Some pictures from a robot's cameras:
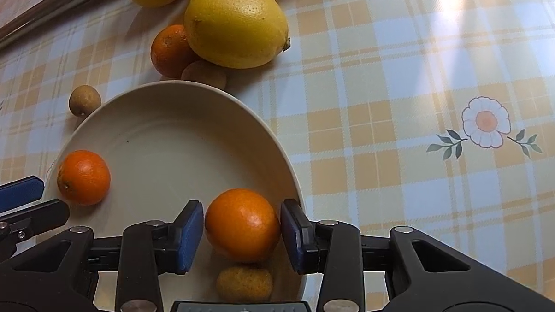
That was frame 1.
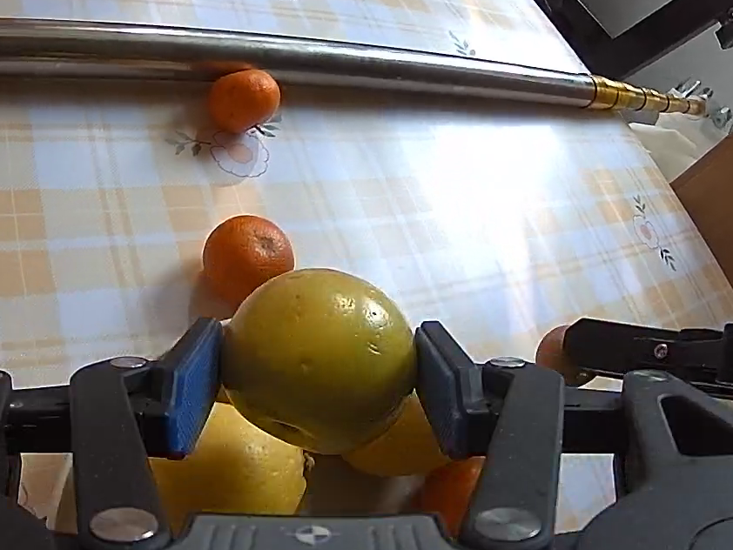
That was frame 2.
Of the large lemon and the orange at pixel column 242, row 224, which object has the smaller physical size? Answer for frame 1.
the orange
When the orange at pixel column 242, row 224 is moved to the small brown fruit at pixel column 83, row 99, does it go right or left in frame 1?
left
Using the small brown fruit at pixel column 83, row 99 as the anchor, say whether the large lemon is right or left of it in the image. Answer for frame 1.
right
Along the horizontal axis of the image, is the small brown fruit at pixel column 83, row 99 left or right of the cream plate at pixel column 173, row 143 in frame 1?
left
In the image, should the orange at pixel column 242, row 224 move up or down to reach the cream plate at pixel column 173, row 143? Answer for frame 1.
up
